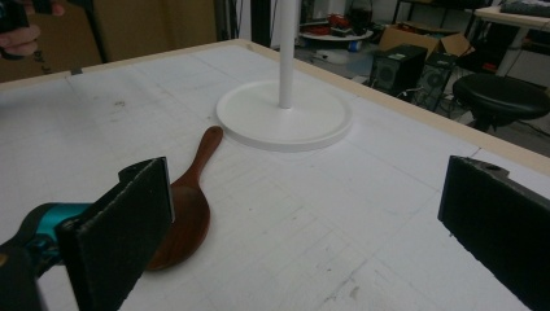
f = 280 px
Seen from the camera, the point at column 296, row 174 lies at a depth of 320 mm.
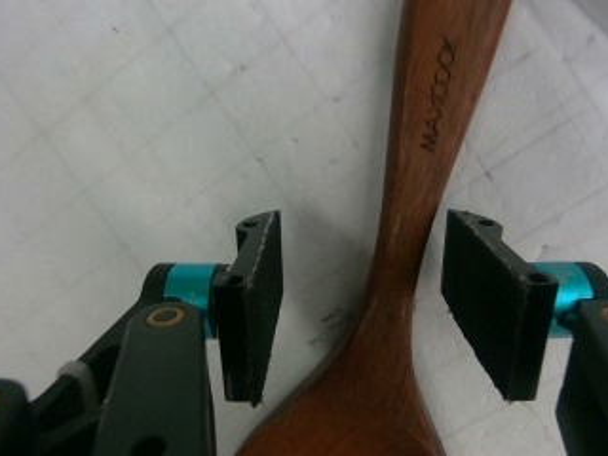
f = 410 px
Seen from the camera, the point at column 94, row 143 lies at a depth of 117 mm.
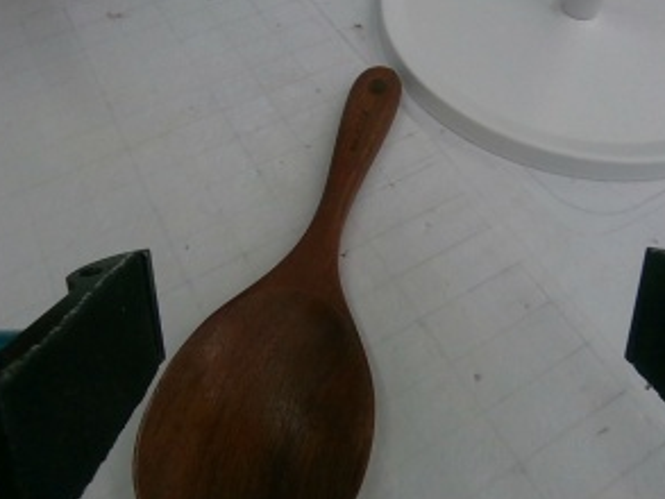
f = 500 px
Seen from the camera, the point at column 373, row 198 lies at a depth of 213 mm.
